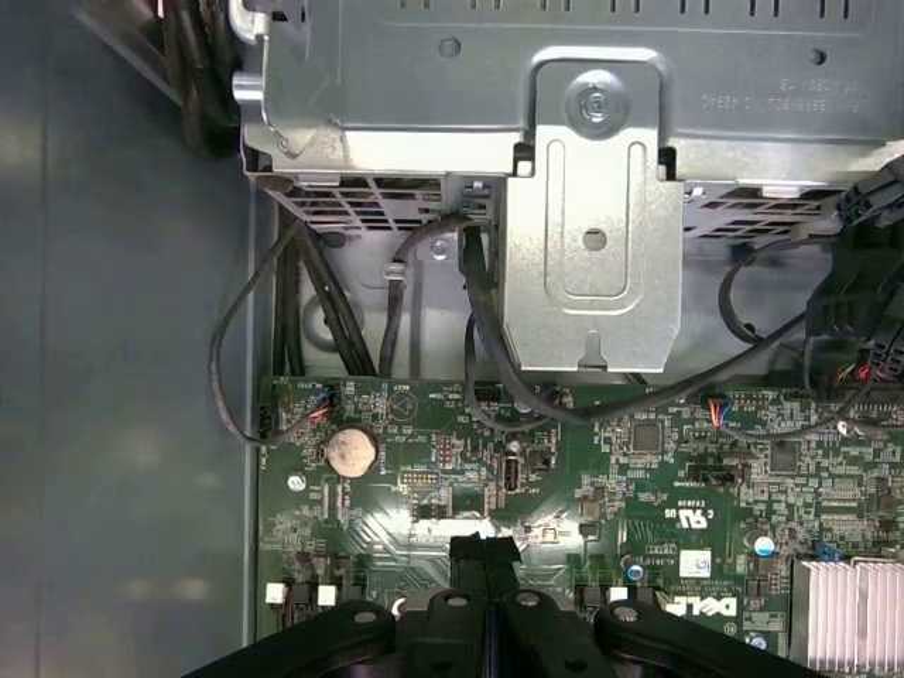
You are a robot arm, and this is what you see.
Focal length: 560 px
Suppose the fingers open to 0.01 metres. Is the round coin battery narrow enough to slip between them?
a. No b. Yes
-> a.
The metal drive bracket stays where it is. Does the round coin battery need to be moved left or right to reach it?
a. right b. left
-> a.
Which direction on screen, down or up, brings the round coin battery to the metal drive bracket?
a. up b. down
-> a.
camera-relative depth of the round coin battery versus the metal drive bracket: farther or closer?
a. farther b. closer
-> a.
